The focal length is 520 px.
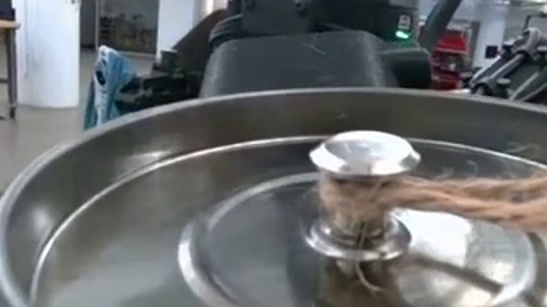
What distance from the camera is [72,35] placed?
427.3 centimetres

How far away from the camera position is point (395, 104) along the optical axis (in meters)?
0.134

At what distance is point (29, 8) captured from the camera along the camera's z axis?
4160 millimetres

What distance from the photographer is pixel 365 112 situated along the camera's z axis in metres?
0.135
